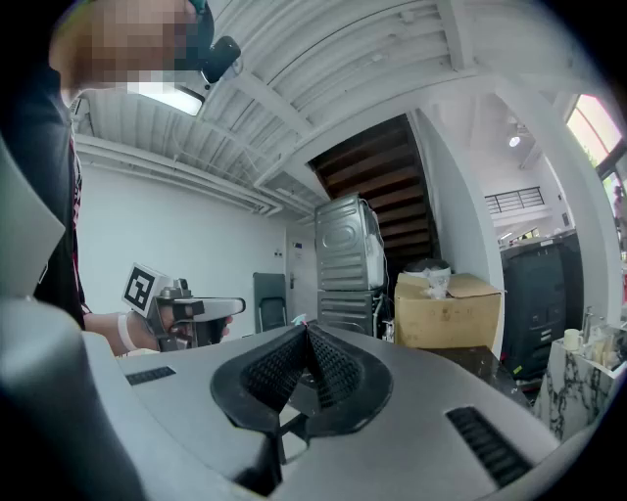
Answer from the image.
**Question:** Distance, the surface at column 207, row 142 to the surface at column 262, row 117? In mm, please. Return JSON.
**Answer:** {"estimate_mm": 768}

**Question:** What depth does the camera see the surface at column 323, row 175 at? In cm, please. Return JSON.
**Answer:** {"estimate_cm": 192.0}

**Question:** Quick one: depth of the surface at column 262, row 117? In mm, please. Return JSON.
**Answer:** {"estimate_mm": 1197}

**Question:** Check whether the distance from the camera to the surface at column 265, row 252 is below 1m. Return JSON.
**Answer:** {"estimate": false}

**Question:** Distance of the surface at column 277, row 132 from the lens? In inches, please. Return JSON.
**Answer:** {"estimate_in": 55.1}

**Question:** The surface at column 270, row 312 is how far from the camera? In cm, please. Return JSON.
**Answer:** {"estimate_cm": 217.1}

